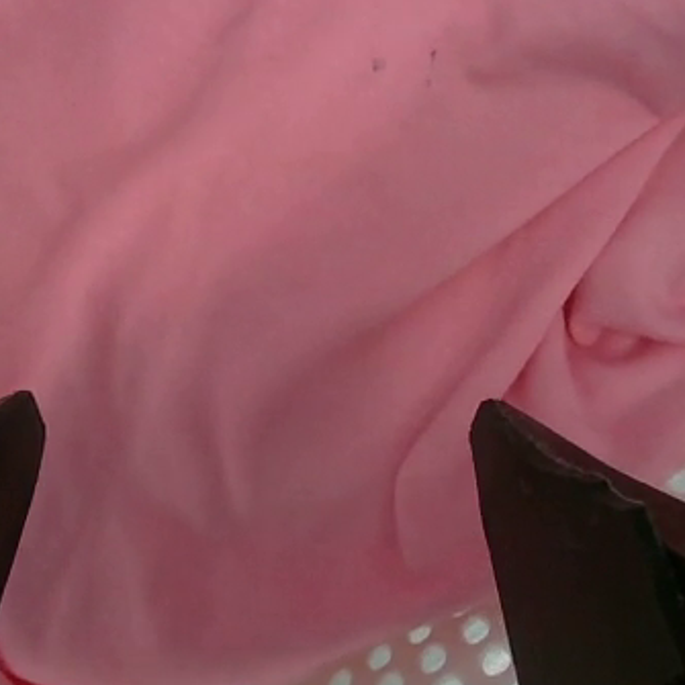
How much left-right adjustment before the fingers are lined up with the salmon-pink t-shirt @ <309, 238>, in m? From here, 0.011 metres to the right.
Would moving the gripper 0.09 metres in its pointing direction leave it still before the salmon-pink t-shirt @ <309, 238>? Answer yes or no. no
